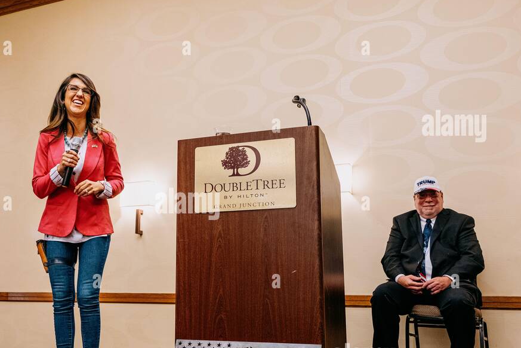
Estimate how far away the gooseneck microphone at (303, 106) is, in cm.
192.6
